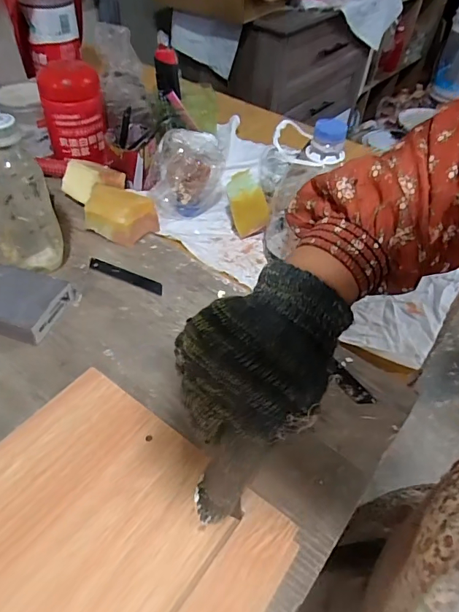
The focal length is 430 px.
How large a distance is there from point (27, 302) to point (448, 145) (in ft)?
1.235

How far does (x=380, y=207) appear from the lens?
263 mm

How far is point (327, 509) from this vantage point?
1.085 feet

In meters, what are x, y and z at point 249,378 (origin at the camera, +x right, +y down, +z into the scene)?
(0.010, 0.037, 0.222)

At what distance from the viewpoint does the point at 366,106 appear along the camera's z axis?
7.353 feet

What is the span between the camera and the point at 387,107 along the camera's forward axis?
7.430ft

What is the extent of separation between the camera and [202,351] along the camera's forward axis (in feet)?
0.782

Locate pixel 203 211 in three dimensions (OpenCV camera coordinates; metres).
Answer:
(-0.036, -0.130, 0.590)

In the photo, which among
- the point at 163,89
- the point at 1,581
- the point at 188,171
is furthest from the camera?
the point at 163,89

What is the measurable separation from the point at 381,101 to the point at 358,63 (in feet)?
2.961

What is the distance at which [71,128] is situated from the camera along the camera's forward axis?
57.2cm

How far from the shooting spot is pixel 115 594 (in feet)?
0.763

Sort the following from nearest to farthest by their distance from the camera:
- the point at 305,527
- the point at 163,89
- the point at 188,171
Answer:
1. the point at 305,527
2. the point at 188,171
3. the point at 163,89

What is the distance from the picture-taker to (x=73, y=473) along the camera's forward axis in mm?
271

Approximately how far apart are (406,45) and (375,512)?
2462mm

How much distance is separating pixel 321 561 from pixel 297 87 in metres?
1.375

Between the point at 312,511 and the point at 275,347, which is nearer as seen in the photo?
the point at 275,347

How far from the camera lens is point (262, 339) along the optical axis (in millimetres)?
234

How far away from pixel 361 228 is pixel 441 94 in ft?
7.023

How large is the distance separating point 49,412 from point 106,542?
0.098 m

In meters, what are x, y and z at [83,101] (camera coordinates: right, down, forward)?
(-0.193, -0.270, 0.557)

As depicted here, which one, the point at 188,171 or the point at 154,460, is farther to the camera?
the point at 188,171

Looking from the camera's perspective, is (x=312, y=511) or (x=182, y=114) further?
(x=182, y=114)
